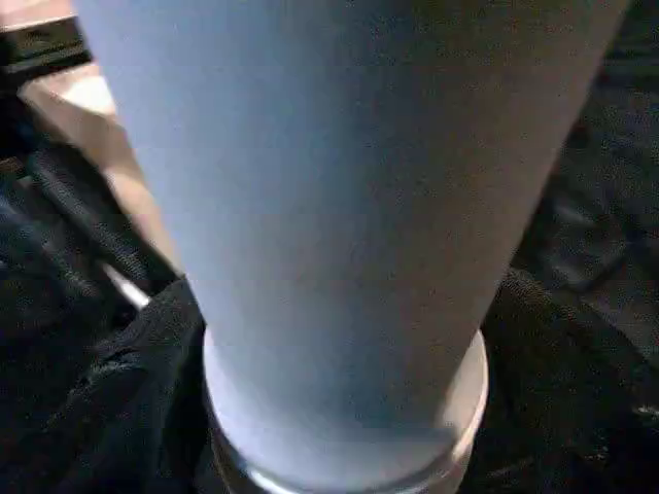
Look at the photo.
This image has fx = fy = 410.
sensor-to-upright leg at x=339, y=205 distance:
0.04 m.
estimated depth of point x=375, y=72:
0.04 m.
viewer distance to point x=311, y=164:
0.04 m.
